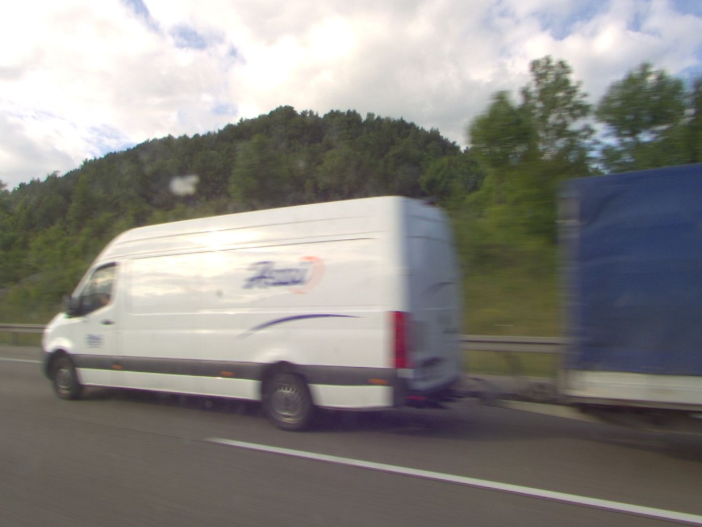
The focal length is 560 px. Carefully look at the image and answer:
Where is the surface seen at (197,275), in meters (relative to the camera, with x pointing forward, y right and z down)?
(7.23, -2.02, 0.15)

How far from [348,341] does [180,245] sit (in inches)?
115

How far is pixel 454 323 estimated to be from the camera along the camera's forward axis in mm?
5484

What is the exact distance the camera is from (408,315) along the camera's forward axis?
18.8 feet

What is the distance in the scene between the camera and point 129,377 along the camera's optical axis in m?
7.74

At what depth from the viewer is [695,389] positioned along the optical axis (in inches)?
180

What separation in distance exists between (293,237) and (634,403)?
3910 millimetres

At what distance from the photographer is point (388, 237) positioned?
5990 millimetres

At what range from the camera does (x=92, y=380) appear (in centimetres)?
806

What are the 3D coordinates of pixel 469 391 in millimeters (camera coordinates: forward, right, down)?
(5346, 1131, 1178)

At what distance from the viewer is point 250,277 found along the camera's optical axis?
6765mm

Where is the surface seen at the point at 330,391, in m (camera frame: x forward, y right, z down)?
(6.01, -0.23, 1.35)

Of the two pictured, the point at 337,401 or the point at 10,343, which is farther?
the point at 10,343

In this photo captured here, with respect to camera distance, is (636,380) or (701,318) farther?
(636,380)

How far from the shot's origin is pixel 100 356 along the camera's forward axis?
8431 millimetres

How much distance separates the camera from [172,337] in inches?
287

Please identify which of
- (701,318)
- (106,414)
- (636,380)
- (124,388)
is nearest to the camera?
(701,318)

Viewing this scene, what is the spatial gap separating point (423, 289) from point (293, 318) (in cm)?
159

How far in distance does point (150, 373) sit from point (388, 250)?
3.87 metres

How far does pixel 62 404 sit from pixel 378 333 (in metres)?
5.16

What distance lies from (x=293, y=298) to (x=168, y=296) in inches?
81.1

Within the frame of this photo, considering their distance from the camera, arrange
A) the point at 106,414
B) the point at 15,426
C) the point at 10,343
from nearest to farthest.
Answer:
the point at 15,426 < the point at 106,414 < the point at 10,343

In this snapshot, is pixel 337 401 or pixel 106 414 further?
pixel 106 414
